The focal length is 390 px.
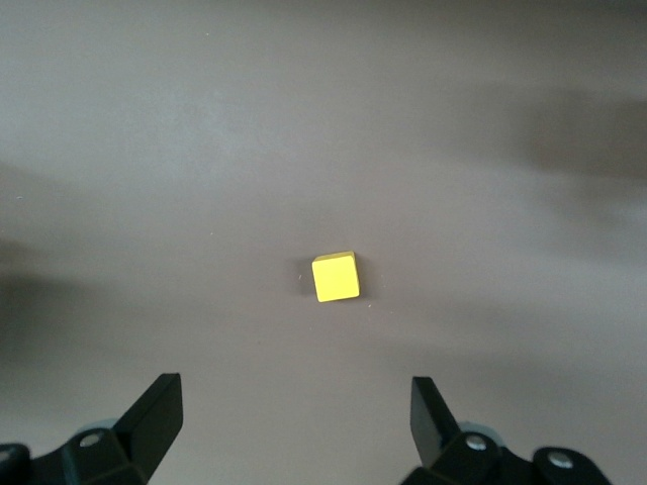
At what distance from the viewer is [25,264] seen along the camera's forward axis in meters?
0.55

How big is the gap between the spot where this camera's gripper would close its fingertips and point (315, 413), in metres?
0.41

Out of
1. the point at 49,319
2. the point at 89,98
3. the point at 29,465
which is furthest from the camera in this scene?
the point at 49,319

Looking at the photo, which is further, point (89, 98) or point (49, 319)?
point (49, 319)

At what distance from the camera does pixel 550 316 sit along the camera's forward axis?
1.604 ft

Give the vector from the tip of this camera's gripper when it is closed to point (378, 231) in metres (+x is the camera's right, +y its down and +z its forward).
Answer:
(0.077, -0.075, 0.334)

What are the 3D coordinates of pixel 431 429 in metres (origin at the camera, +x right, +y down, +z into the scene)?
(0.032, 0.057, 0.118)

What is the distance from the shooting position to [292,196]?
502mm

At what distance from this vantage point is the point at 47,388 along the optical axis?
1.849 ft

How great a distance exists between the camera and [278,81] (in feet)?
1.60

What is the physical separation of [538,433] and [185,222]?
1.771 ft

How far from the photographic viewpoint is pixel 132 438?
4.44 inches

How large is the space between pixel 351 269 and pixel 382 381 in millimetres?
169

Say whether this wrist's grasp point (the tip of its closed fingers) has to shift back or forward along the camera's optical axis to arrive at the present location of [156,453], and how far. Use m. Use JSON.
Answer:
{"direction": "back", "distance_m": 0.036}

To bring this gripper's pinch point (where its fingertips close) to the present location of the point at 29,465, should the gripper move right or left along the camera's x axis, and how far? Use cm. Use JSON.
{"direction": "left", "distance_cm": 6.8}

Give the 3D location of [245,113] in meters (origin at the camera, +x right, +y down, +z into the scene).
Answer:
(-0.103, -0.166, 0.497)

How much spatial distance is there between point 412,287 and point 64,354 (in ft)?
1.64

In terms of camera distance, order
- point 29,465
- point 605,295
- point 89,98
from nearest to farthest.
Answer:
point 29,465 < point 605,295 < point 89,98

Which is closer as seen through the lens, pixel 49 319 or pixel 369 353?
pixel 369 353

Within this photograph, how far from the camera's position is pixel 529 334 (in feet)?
1.62

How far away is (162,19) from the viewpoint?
0.49m

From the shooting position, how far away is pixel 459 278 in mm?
494

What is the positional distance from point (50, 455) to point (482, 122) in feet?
1.63

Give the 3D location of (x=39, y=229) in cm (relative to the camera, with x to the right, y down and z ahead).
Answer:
(-39.8, -2.0, 53.9)

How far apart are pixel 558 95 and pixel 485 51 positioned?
102 millimetres

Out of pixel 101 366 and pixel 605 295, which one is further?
pixel 101 366

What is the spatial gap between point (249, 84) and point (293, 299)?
0.924 ft
